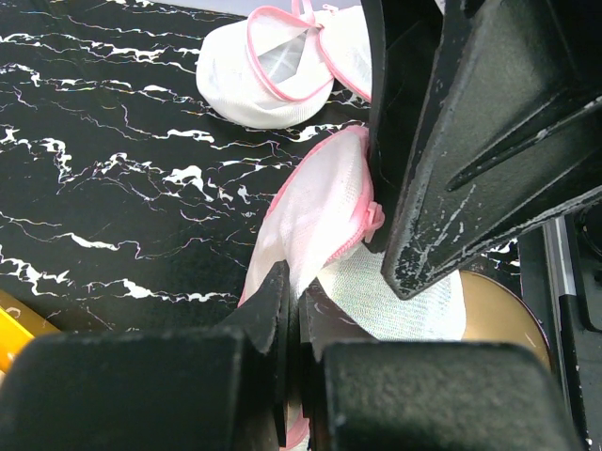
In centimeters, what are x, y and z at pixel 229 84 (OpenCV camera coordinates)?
(-7.3, -14.4, 36.3)

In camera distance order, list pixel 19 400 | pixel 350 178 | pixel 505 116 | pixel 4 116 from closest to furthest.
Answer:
1. pixel 19 400
2. pixel 505 116
3. pixel 350 178
4. pixel 4 116

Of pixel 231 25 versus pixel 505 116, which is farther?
pixel 231 25

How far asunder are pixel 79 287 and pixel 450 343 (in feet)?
1.20

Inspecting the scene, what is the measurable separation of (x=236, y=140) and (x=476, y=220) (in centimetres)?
33.7

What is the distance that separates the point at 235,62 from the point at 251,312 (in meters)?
0.34

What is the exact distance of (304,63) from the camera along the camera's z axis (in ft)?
1.39

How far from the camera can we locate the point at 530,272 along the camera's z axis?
369 mm

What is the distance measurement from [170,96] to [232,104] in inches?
4.15

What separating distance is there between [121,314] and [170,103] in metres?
0.24

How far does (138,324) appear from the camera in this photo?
1.042 ft

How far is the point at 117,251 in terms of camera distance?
34.4 cm

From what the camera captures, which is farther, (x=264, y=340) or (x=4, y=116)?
(x=4, y=116)

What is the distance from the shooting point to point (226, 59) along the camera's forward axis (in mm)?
366

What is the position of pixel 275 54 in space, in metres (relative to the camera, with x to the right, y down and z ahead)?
(-0.033, -0.212, 0.445)

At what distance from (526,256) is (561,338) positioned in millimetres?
84

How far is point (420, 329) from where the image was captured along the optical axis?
173mm

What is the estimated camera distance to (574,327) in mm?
337

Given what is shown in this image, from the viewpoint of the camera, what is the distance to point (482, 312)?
29.7 centimetres

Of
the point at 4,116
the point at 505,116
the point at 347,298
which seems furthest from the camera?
the point at 4,116

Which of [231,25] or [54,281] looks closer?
[54,281]

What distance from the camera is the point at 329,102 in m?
0.43

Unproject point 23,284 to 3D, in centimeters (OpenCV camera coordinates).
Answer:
(-25.1, 5.0, 32.6)
